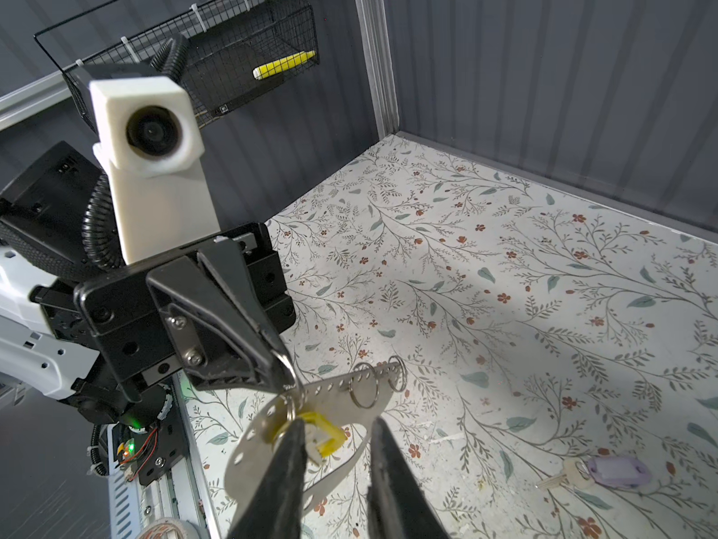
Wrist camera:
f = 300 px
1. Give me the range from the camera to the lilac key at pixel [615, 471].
31.4 cm
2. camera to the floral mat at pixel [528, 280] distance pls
46.6 cm
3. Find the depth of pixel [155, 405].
44.2 cm
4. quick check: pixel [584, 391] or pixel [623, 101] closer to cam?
pixel [584, 391]
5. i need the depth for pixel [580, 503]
30.7 cm
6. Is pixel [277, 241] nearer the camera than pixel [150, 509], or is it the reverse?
pixel [150, 509]
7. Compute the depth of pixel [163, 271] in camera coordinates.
13.4 cm
